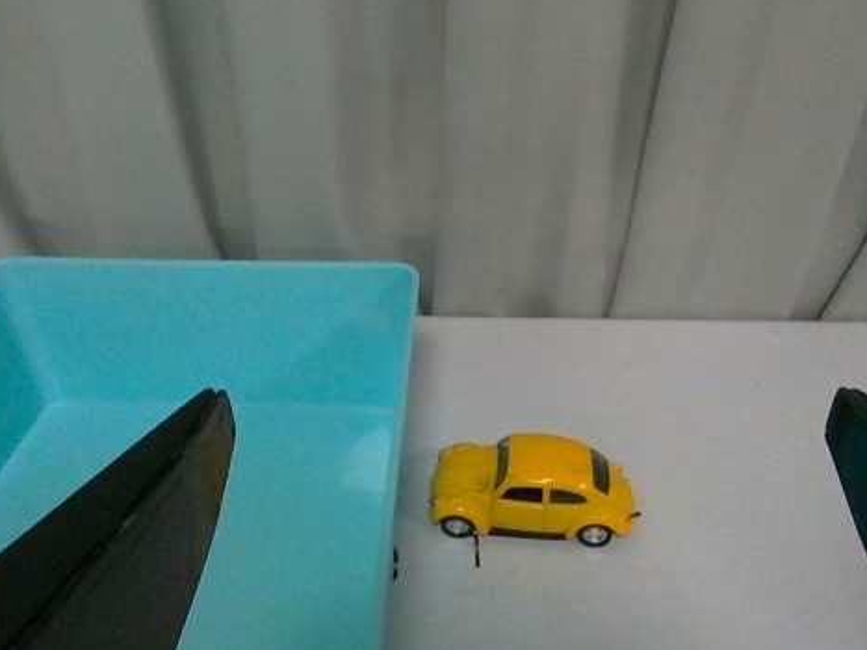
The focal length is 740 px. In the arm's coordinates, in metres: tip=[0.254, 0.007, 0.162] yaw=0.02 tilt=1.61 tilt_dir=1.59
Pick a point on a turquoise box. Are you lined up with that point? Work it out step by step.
Turquoise box: pixel (138, 394)
Where the gripper would land, going straight down: below the picture
Error right in the picture ≈ -0.198 m
Error up in the picture ≈ 0.279 m
Picture right, in the arm's axes = (cos(yaw), sin(yaw)) = (cos(0.02), sin(0.02)) = (1.000, 0.020)
Picture up, in the arm's axes = (-sin(yaw), cos(yaw)) = (-0.020, 1.000)
Move = error right × picture right + error up × picture up = -0.198 × (1.000, 0.020) + 0.279 × (-0.020, 1.000) = (-0.204, 0.275) m
Target = tip + move = (0.254, 0.007) + (-0.204, 0.275) = (0.050, 0.282) m
Distance to move = √((-0.204)² + 0.275²) = 0.342 m
Lined up (within 0.02 m)? 0.342 ≥ 0.02, so no
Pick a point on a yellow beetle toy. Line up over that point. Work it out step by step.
Yellow beetle toy: pixel (530, 489)
Where the gripper would land, going straight down: below the picture
Error right in the picture ≈ 0.034 m
Error up in the picture ≈ 0.186 m
Picture right, in the arm's axes = (cos(yaw), sin(yaw)) = (cos(0.02), sin(0.02)) = (1.000, 0.020)
Picture up, in the arm's axes = (-sin(yaw), cos(yaw)) = (-0.020, 1.000)
Move = error right × picture right + error up × picture up = 0.034 × (1.000, 0.020) + 0.186 × (-0.020, 1.000) = (0.030, 0.187) m
Target = tip + move = (0.254, 0.007) + (0.030, 0.187) = (0.284, 0.194) m
Distance to move = √(0.030² + 0.187²) = 0.189 m
Lined up before moving (within 0.02 m)? 0.189 ≥ 0.02, so no
